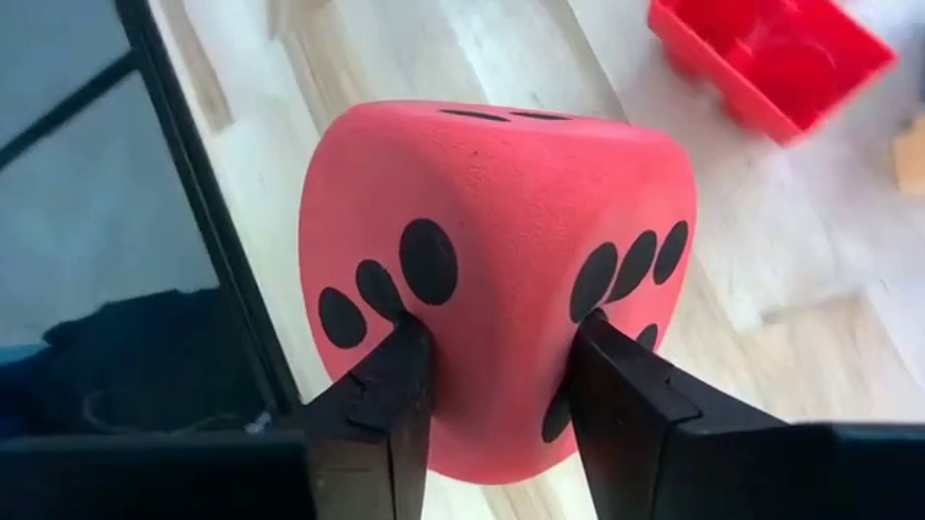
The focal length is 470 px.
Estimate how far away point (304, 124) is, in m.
0.226
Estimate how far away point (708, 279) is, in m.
0.178
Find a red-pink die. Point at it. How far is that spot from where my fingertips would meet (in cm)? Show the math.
Where the fingertips would meet: pixel (506, 338), depth ≈ 10.9 cm
Red-pink die: pixel (492, 275), depth ≈ 8.2 cm
Ahead = object depth - fingertip depth = 8.2 - 10.9 = -2.7 cm
Right of the fingertips ≈ -0.5 cm
Down from the fingertips ≈ -1.6 cm
Total distance = √(ahead² + right² + down²) = √((-2.7)² + (-0.5)² + (-1.6)²) = 3.2 cm
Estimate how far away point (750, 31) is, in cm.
14.0
